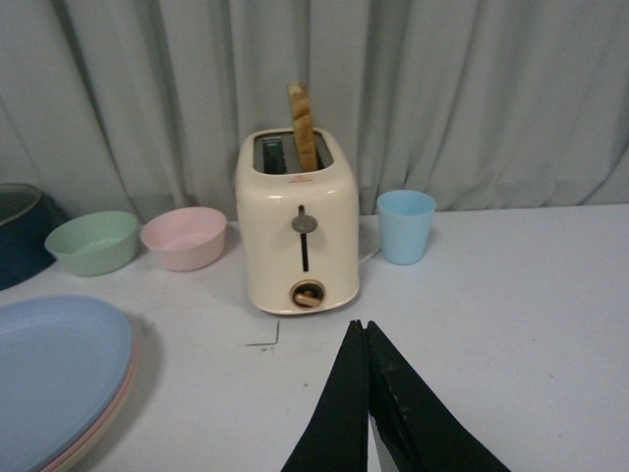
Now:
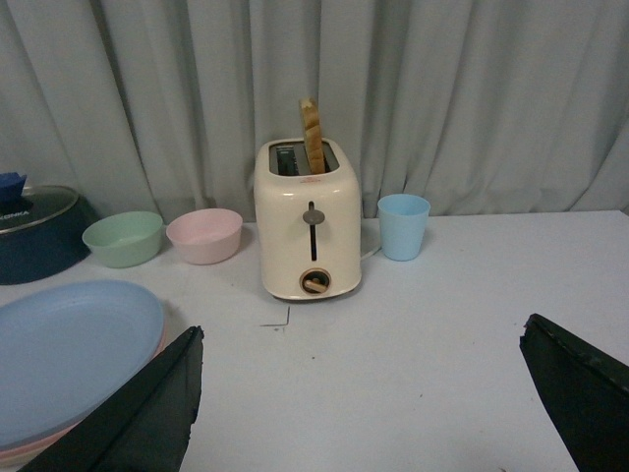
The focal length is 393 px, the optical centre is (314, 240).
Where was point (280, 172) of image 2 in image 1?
[266, 169]
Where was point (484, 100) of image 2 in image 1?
[495, 84]
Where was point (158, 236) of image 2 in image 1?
[133, 239]
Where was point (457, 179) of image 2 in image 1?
[464, 172]
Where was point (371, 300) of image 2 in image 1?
[371, 312]
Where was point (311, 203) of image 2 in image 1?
[301, 206]
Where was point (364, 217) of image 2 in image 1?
[361, 215]
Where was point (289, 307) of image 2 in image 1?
[279, 322]
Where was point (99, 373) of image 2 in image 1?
[57, 409]
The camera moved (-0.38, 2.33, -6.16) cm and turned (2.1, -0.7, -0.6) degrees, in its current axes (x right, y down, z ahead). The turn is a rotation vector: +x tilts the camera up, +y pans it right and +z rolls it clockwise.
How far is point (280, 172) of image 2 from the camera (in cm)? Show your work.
In image 1: (266, 169)
Lens distortion: small
With the camera's turn undone = (266, 169) rotated by (-2.1, 0.7, 0.6) degrees = (272, 183)
Shift in y = 183 - 172 = 11 px
Pixels from centre = 183 - 240 = -57 px
Depth = (focal length × move down - pixels from centre × move ahead) / shift = (393 × 2.33 - (-57) × (-6.16)) / 11 = (915.69 - 351.12) / 11 = 564.57 / 11 = 51.3 cm
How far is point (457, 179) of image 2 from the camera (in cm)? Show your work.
In image 1: (464, 172)
Lens distortion: small
With the camera's turn undone = (464, 172) rotated by (-2.1, 0.7, 0.6) degrees = (469, 188)
Shift in x = 469 - 457 = 12 px
Pixels from centre = 469 - 314 = 155 px
Depth = (focal length × move right - pixels from centre × move ahead) / shift = (393 × (-0.38) - 155 × (-6.16)) / 12 = (-149.34 - (-954.8)) / 12 = 805.46 / 12 = 67.1 cm
